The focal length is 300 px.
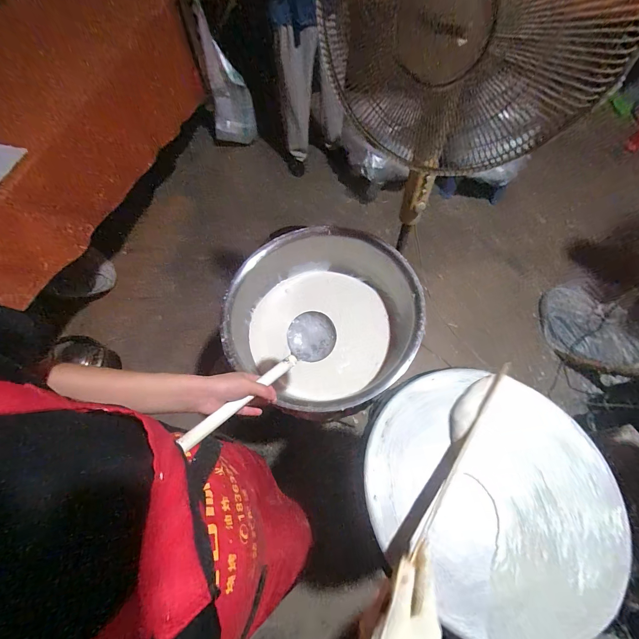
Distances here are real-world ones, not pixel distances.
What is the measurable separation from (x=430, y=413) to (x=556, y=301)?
4.476ft

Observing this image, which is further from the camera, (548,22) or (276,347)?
(276,347)

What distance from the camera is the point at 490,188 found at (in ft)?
5.834

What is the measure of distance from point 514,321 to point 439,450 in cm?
129.6

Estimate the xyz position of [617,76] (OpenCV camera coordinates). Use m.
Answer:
(0.422, -0.344, 0.437)

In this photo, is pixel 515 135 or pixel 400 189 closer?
pixel 515 135

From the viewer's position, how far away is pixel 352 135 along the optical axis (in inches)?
61.78

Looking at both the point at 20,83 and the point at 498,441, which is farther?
the point at 20,83

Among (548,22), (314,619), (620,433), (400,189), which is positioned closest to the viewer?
(548,22)

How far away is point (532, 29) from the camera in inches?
17.04

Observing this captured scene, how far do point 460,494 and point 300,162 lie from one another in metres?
1.975

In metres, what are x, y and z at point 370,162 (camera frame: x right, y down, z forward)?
(0.269, -0.841, 1.639)

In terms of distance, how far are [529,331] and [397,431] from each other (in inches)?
51.12

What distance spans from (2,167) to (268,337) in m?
1.142

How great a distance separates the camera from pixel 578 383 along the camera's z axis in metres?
1.297

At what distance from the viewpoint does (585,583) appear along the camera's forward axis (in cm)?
39.5

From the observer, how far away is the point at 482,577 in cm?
40.0

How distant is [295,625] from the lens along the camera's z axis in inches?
38.24

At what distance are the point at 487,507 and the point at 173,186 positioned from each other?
137.7cm

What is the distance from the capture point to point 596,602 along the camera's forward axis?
385mm

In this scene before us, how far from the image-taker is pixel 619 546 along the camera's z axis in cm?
41.7

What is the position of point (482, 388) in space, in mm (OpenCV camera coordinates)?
(283, 120, 523)

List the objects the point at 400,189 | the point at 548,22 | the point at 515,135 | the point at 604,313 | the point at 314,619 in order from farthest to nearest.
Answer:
the point at 400,189 > the point at 604,313 > the point at 314,619 > the point at 515,135 > the point at 548,22
